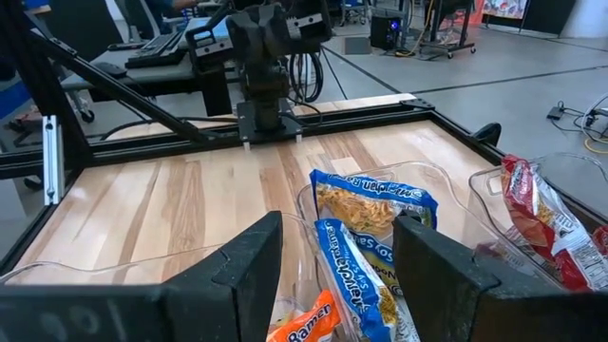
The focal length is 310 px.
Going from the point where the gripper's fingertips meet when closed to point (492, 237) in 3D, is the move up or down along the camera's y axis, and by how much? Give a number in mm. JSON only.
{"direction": "down", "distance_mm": 46}

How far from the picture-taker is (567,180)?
38.3cm

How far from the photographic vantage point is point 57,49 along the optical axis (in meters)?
0.51

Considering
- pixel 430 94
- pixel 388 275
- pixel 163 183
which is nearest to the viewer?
pixel 388 275

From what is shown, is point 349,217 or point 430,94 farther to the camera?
point 430,94

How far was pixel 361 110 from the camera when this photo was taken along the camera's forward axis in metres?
0.69

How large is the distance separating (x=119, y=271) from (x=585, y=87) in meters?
3.72

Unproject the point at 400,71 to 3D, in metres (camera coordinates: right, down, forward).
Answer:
(0.984, -1.101, 3.289)

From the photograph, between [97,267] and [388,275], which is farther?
[97,267]

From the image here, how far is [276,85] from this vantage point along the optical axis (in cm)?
55.9

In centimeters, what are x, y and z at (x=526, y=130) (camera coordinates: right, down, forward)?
(149.6, -29.5, 208.2)

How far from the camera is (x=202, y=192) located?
494 mm

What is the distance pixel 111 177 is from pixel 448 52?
4030 millimetres

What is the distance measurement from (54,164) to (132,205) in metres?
0.18

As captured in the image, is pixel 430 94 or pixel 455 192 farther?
pixel 430 94

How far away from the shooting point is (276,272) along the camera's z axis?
0.09m

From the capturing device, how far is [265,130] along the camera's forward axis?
0.60 metres

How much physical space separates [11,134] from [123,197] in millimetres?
3164

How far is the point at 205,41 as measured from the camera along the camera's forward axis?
0.40 metres

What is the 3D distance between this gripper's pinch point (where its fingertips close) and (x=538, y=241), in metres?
0.21

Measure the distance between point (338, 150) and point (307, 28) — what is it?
0.802ft

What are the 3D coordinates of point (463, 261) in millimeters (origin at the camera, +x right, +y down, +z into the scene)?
(34, 20, 67)

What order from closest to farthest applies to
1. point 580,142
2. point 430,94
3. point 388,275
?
point 388,275 → point 580,142 → point 430,94

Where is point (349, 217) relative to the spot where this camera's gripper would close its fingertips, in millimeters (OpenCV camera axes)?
(27, 23, 180)

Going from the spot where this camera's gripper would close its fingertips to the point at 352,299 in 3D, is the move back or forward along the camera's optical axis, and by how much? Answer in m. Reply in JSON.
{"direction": "forward", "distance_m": 0.095}

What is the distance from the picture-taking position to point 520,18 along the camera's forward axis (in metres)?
4.30

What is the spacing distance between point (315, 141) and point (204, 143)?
22.0cm
